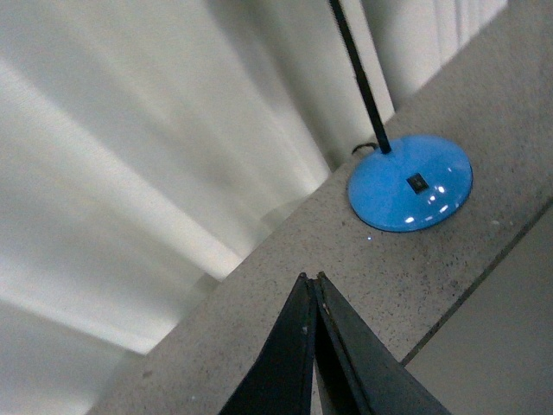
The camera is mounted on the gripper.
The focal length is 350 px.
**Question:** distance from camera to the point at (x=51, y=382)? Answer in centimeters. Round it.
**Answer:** 42 centimeters.

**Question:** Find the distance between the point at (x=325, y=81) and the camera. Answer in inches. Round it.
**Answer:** 17 inches.

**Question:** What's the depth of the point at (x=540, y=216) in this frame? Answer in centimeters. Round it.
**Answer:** 33 centimeters.

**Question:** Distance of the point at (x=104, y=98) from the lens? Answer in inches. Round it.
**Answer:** 12 inches.

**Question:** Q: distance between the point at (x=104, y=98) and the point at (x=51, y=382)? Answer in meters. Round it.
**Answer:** 0.36 meters.

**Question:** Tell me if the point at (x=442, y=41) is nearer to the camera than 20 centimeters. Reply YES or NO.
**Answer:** NO.

